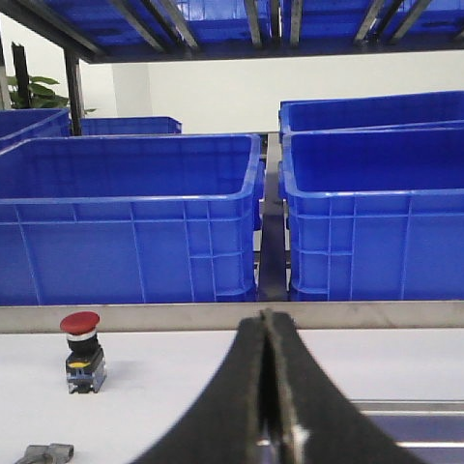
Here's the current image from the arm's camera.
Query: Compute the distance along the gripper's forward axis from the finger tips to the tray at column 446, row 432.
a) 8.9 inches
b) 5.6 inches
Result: a) 8.9 inches
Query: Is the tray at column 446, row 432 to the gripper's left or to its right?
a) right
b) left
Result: a) right
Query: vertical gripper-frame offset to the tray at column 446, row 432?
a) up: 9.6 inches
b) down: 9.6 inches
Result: b) down: 9.6 inches
